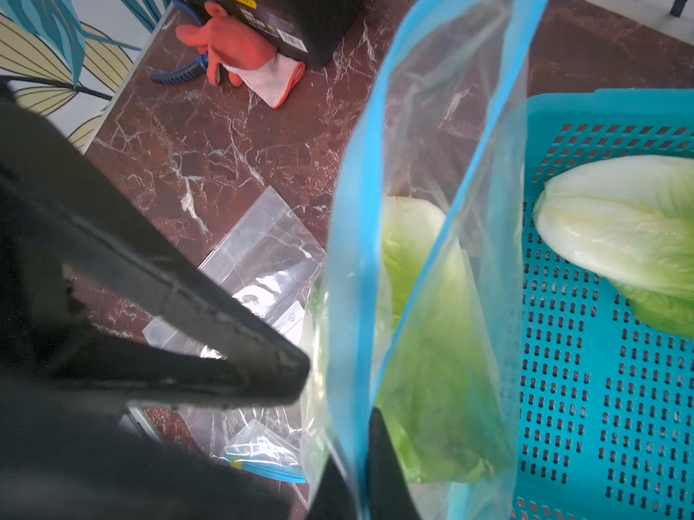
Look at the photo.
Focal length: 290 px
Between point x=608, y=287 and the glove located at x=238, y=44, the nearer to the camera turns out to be point x=608, y=287.
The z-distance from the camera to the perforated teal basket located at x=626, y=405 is 26.4 cm.
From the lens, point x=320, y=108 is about 38.7 cm away.
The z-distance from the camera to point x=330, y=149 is 37.7 cm.
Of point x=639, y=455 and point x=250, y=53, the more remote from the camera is point x=250, y=53.
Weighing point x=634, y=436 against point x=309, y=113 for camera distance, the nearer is point x=634, y=436.
